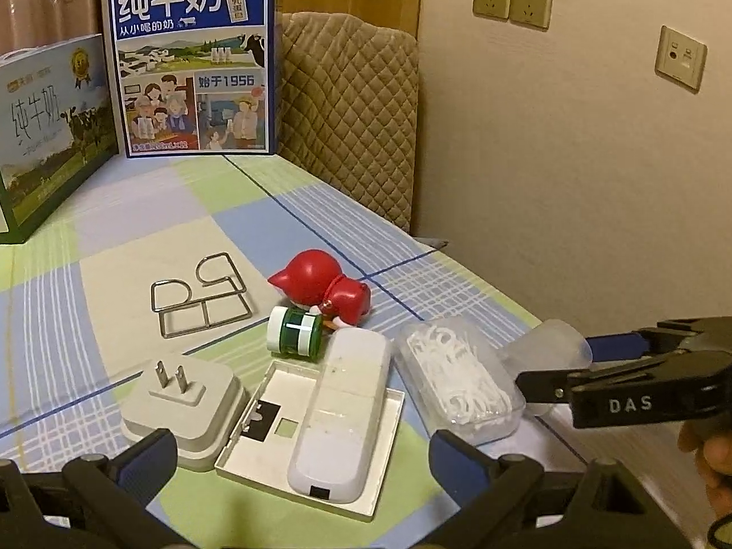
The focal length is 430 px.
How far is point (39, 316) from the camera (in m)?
0.316
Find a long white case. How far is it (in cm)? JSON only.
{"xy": [344, 419], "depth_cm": 23.1}
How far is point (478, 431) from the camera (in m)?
0.228
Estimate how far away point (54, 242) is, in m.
0.403
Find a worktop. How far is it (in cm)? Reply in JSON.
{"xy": [31, 286], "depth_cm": 34.7}
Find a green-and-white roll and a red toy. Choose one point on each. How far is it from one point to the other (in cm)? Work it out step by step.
Green-and-white roll: at (296, 338), depth ≈ 27.6 cm
Red toy: at (322, 292), depth ≈ 30.4 cm
Offset in the image plane ≈ 3.7 cm
Depth offset = 30.4 − 27.6 = 2.8 cm
Distance = √(offset in the image plane² + depth offset²) = √(3.7² + 2.8²) = 4.6 cm
